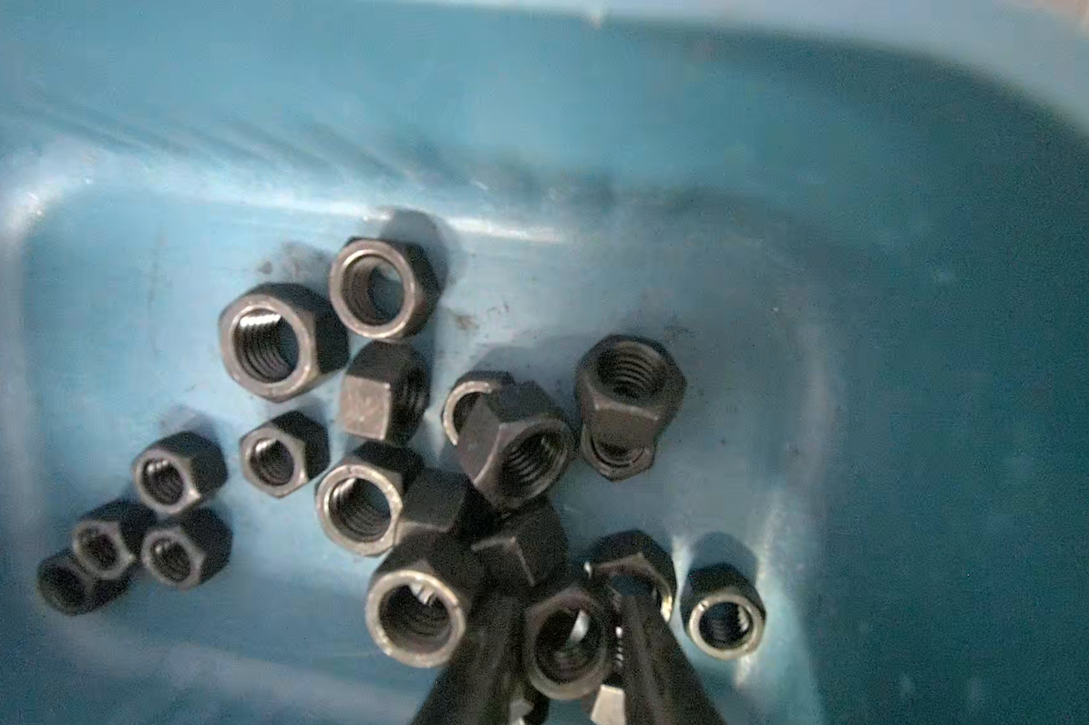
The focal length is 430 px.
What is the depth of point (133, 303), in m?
0.111
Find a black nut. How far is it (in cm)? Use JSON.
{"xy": [283, 448], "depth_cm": 11.5}
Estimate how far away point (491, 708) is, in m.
0.072
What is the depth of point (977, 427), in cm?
6.5
